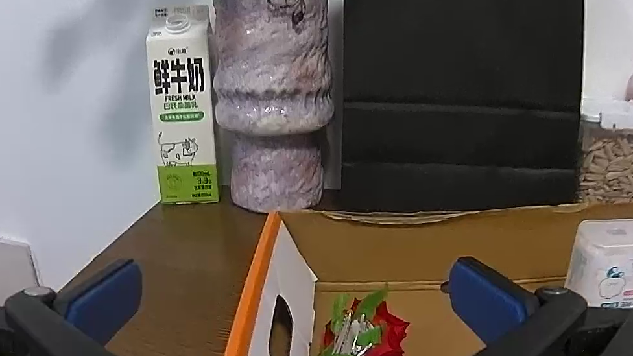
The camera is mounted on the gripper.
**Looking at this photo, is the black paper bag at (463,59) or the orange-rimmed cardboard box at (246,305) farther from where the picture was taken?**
Of the black paper bag at (463,59) and the orange-rimmed cardboard box at (246,305), the one farther from the camera is the black paper bag.

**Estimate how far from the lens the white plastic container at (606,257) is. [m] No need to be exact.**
From the viewpoint of this photo, the white plastic container at (606,257) is 0.26 metres away.

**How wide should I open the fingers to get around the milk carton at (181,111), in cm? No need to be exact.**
In reality, the milk carton at (181,111) is 7 centimetres wide.

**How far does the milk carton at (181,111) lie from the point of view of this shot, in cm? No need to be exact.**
Looking through the camera, the milk carton at (181,111) is about 55 centimetres away.

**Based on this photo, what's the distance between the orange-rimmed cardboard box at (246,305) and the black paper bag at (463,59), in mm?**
Between the orange-rimmed cardboard box at (246,305) and the black paper bag at (463,59), the distance is 343 millimetres.

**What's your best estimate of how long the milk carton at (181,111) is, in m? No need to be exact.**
At full length, the milk carton at (181,111) measures close to 0.24 metres.

